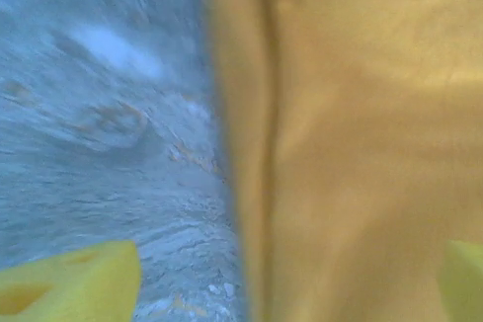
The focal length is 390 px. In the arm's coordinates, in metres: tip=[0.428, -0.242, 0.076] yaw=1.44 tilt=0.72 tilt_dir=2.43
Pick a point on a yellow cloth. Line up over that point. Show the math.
Yellow cloth: pixel (403, 22)
Going straight down, the gripper lands at: (220, 230)
Gap right in the image ≈ 0.075 m
Gap up in the image ≈ 0.087 m
Image right, in the arm's axes = (cos(yaw), sin(yaw)) = (cos(1.44), sin(1.44)) = (0.130, 0.991)
Image up, in the arm's axes = (-sin(yaw), cos(yaw)) = (-0.991, 0.130)
Move = gap right × image right + gap up × image up = 0.075 × (0.130, 0.991) + 0.087 × (-0.991, 0.130) = (-0.076, 0.086) m
Goal = tip + move = (0.428, -0.242) + (-0.076, 0.086) = (0.352, -0.156) m
Length of the move = √((-0.076)² + 0.086²) = 0.115 m
Lined up already (within 0.02 m)? 0.115 ≥ 0.02, so no
